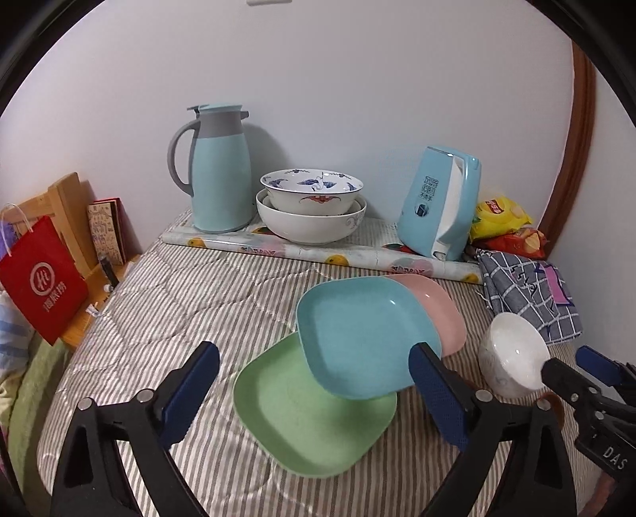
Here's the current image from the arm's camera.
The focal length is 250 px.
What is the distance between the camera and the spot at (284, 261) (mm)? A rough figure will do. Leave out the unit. 396
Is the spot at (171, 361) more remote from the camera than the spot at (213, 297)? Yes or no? no
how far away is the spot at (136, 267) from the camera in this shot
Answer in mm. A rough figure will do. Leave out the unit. 356
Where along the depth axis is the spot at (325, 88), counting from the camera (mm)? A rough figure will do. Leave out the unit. 370
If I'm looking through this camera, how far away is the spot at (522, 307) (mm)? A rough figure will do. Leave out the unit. 273
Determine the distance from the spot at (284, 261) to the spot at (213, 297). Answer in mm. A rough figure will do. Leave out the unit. 128
